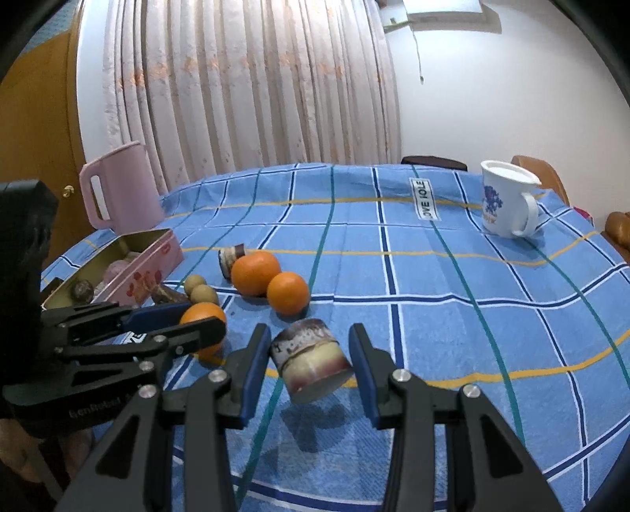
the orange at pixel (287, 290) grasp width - 3 cm
